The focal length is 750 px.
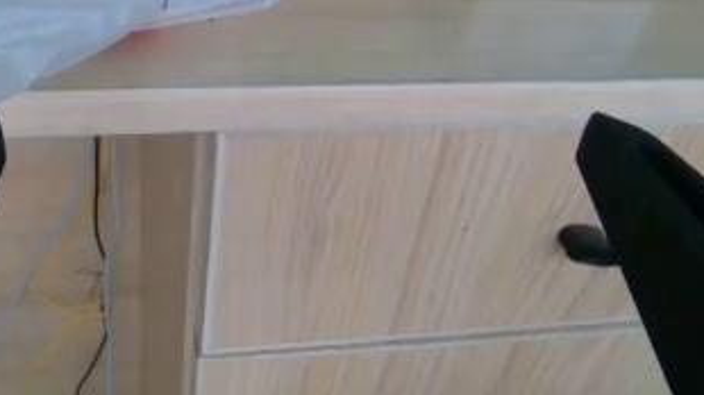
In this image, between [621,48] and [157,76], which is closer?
[157,76]

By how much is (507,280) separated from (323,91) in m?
0.188

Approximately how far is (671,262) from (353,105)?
205mm

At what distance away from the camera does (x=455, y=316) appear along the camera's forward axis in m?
0.434

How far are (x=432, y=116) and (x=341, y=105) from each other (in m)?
0.043

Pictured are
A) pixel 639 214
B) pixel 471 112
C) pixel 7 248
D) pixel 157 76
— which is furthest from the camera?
pixel 7 248

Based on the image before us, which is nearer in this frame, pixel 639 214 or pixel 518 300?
pixel 639 214

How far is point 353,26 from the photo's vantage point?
0.326 meters

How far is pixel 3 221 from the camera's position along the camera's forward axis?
30.30 inches

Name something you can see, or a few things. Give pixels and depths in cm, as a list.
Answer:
- drawer fronts (425,255): 39.6 cm

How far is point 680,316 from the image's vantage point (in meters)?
0.106

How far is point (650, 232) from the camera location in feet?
0.375

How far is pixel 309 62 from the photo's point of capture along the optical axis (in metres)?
0.299

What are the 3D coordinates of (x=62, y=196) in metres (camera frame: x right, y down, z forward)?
(-0.323, -0.001, 0.767)

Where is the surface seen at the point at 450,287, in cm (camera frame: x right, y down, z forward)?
(5.1, 4.9, 41.7)

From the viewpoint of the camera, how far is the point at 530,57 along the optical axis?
335mm

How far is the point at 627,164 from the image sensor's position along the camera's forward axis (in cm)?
12.2

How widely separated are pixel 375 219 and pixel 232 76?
11.8cm
